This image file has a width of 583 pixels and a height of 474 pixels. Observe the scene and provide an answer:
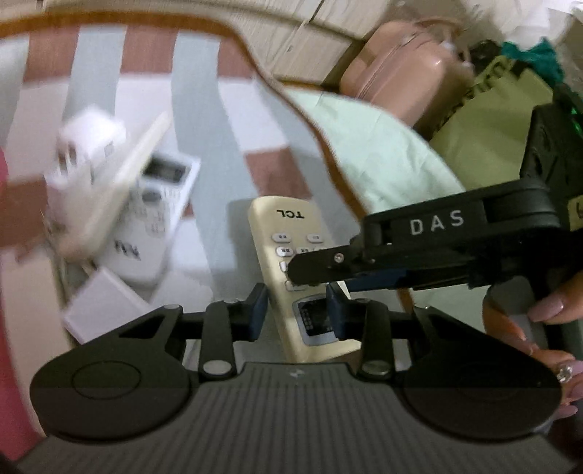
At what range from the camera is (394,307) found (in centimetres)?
24.3

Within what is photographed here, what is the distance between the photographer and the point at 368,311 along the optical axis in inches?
3.69

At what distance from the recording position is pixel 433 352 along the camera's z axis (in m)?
0.061

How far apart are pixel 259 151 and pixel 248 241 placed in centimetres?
11.1

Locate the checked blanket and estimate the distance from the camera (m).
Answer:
(233,120), 0.295 m

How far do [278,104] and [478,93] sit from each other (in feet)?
1.098

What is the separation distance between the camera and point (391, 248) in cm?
10.3

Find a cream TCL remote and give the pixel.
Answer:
(288,252)

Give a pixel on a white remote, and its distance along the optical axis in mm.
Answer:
(153, 212), 185 mm

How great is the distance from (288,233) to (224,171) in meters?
0.105

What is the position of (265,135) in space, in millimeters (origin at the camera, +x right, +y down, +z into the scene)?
(-33, -105, 300)

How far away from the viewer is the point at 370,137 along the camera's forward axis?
0.366 metres

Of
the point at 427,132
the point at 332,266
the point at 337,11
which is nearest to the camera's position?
the point at 332,266

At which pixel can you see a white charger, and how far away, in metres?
(87, 146), 0.174 metres

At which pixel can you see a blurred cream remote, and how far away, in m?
(117, 190), 0.153 m

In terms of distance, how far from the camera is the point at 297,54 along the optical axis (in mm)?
412

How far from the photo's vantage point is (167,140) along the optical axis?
24.7 cm

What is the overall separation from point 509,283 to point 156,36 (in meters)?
0.415

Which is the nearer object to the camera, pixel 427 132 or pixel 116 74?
pixel 116 74

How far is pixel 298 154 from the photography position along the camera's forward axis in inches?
11.71

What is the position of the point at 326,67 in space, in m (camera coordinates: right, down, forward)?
(0.062, -0.313, 0.468)

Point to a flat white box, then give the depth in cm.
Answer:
(98, 310), 12.5 cm

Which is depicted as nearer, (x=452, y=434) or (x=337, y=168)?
(x=452, y=434)
